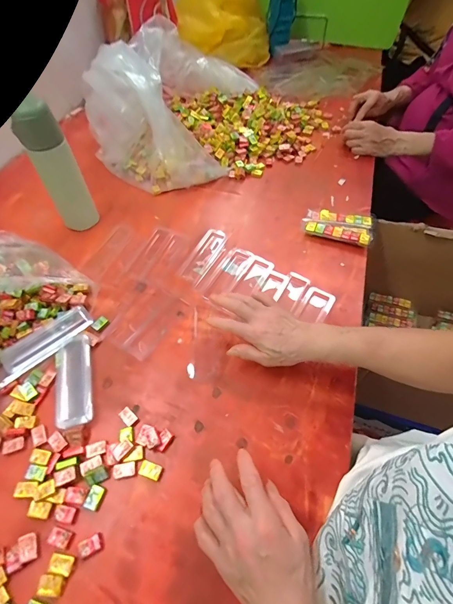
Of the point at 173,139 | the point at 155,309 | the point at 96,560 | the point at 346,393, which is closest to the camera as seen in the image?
the point at 96,560

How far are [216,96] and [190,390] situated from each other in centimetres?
88.9

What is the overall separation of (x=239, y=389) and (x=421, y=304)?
75.9cm

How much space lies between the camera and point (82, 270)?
1.922 feet

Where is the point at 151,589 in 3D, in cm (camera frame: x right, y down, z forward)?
(-8.1, 31.1, 33.3)

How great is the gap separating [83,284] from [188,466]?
0.349m

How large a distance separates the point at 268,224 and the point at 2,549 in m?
0.641

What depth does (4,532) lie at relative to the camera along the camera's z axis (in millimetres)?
360

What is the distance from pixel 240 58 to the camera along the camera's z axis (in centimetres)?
104.9

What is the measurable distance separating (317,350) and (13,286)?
1.576 ft

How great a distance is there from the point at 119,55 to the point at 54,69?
1.541 feet

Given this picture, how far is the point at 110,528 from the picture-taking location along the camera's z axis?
362mm

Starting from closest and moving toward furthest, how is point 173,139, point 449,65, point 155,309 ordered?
1. point 155,309
2. point 173,139
3. point 449,65

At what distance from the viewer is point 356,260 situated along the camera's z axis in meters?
0.582

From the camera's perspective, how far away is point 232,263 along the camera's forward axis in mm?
590

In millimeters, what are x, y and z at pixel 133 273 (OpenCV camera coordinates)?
(-175, -54, 582)

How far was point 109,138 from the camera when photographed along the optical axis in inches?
28.84

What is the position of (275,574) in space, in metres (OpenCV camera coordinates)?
(0.042, 0.234, 0.264)

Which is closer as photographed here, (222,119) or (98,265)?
(98,265)

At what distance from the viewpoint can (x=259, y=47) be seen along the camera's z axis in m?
1.074

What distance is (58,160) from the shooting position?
55.3cm

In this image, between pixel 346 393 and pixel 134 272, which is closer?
pixel 346 393

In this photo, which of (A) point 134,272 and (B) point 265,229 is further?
(B) point 265,229
